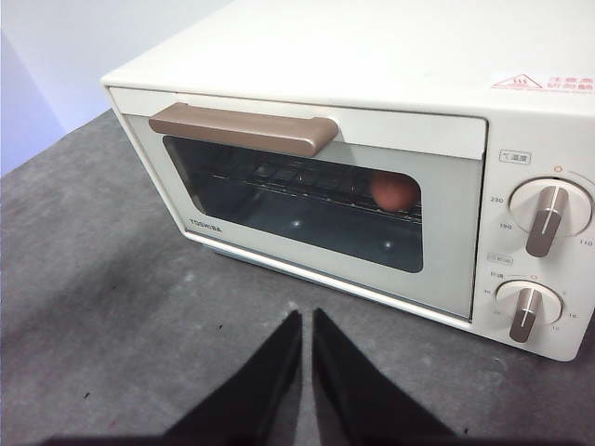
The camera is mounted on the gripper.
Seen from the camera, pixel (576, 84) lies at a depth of 19 cm.
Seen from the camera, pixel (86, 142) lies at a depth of 75 cm.
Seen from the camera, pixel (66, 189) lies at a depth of 63 cm.
